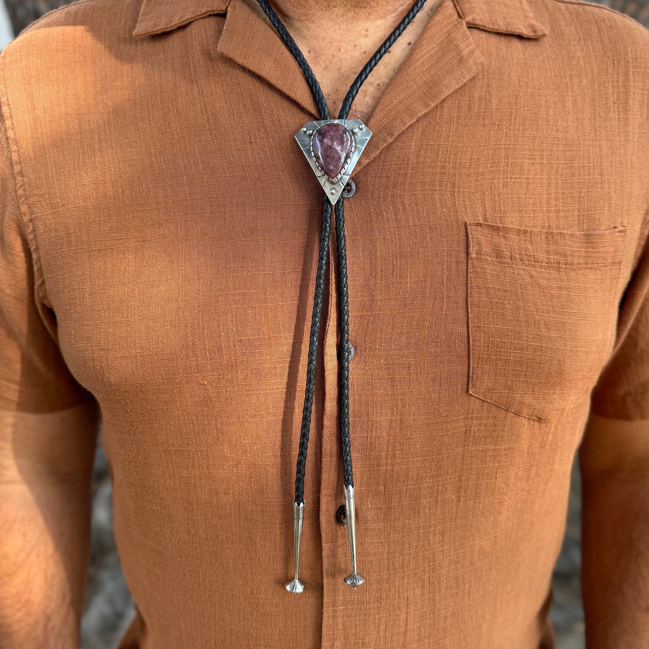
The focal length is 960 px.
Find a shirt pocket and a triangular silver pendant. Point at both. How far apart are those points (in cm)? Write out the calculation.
Shirt pocket: pixel (540, 314), depth ≈ 65.4 cm
Triangular silver pendant: pixel (333, 150), depth ≈ 62.7 cm
Gap across the image ≈ 17.7 cm
Depth gap = 65.4 - 62.7 = 2.7 cm
Total distance = √(gap across the image² + depth gap²) = √(17.7² + 2.7²) = 17.9 cm
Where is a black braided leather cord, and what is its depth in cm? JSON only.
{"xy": [313, 356], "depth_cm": 63.9}
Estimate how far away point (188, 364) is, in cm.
65.2
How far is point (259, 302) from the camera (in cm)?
64.6
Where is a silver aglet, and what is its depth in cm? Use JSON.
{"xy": [352, 537], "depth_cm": 65.5}
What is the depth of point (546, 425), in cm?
68.9
